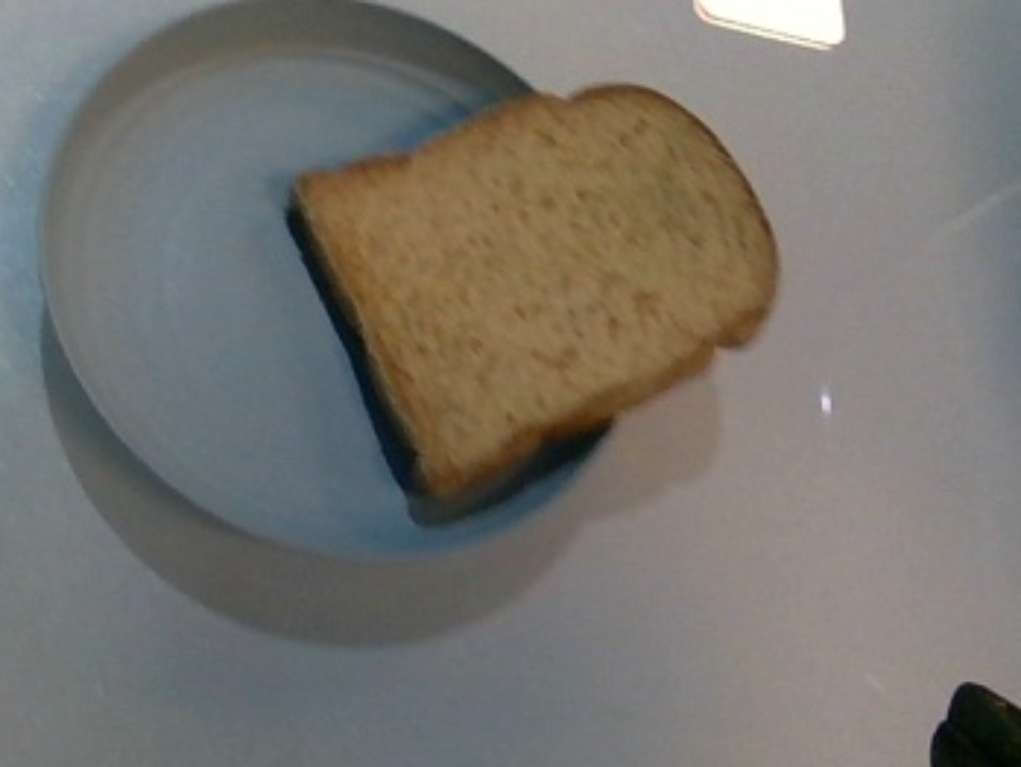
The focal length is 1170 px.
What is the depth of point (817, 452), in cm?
42.5
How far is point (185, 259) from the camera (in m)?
0.373
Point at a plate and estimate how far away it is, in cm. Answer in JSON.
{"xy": [197, 335], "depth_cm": 36.5}
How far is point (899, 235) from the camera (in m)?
0.473
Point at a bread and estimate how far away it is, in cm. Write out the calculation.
Position in the image: (554, 262)
Endpoints: (363, 345), (743, 176)
Size in pixels = √((743 − 363)² + (345 − 176)²) = 416 px
Physical size ≈ 13.9 cm
Depth = focal length × physical size ÷ size in pixels = 1170 × 13.9 ÷ 416 = 39.1 cm
